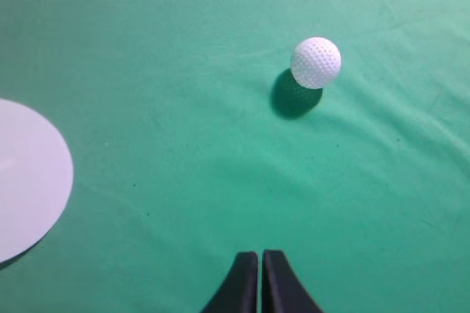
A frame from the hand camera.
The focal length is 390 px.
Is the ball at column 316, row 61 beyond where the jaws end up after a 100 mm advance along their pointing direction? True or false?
true

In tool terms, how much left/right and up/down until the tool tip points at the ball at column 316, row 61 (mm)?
right 42 mm, then up 48 mm

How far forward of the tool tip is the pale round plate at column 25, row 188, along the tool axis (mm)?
roughly 149 mm

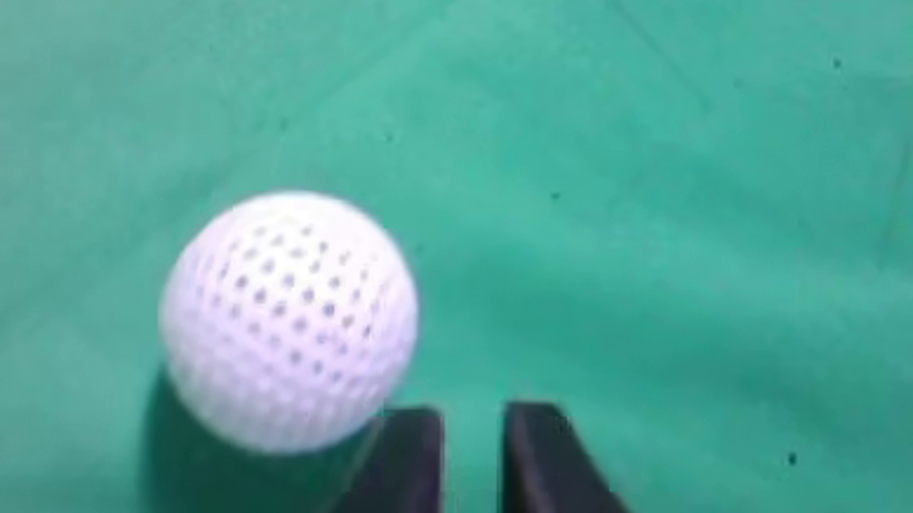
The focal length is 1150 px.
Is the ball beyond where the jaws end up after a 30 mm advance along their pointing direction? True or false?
true

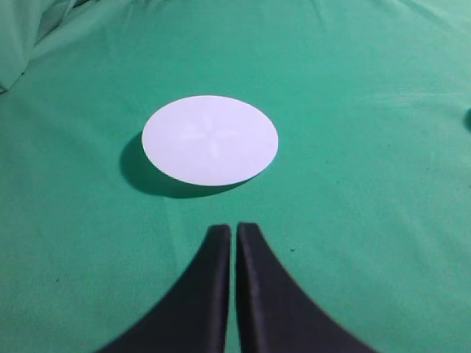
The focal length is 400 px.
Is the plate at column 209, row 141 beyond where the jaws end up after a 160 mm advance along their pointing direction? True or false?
true

